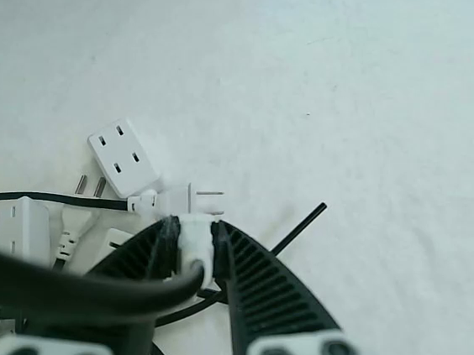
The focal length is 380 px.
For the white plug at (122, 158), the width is 2.7 cm.
